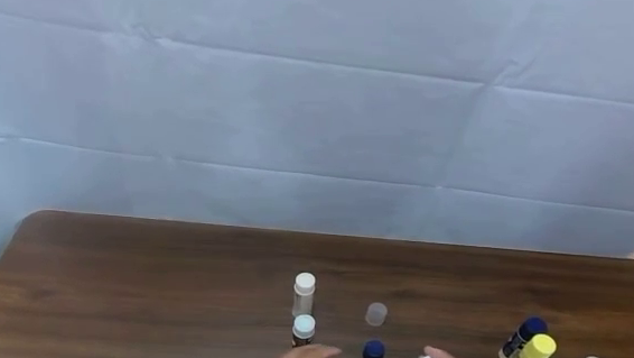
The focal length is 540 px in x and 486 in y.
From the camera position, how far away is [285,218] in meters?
0.763

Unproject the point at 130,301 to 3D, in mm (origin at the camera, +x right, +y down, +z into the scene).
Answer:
(-257, 188, 737)

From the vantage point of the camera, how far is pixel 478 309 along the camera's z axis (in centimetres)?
73.5

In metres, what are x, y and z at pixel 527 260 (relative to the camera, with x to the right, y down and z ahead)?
(0.326, 0.140, 0.813)

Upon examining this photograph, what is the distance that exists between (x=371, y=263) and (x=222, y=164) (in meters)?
0.272

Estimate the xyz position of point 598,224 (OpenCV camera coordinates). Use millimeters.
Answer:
(406, 72, 755)

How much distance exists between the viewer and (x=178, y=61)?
567 mm

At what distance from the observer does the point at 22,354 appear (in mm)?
672

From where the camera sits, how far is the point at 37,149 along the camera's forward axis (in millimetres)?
717

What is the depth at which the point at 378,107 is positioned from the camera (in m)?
0.586

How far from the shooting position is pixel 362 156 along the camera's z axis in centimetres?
65.7

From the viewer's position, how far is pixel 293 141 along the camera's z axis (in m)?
0.644

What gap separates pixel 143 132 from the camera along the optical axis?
0.668 meters
